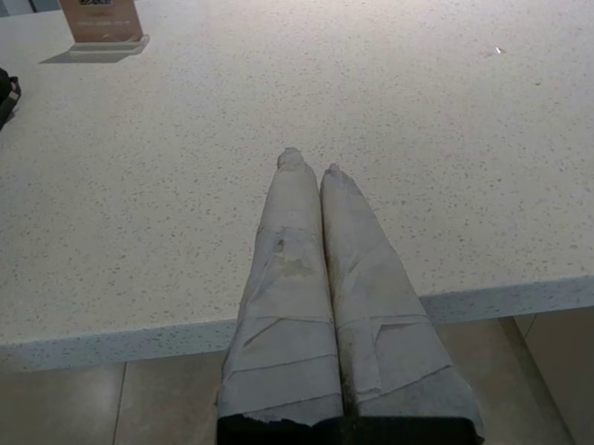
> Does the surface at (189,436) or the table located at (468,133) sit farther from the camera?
the surface at (189,436)
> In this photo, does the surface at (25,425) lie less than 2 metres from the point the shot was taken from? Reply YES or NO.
YES
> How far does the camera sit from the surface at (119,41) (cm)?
61.0 centimetres
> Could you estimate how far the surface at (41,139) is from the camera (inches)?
18.7 inches
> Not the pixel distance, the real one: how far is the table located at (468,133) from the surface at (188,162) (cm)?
25.5 centimetres
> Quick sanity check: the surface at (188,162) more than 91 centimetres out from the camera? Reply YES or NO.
NO
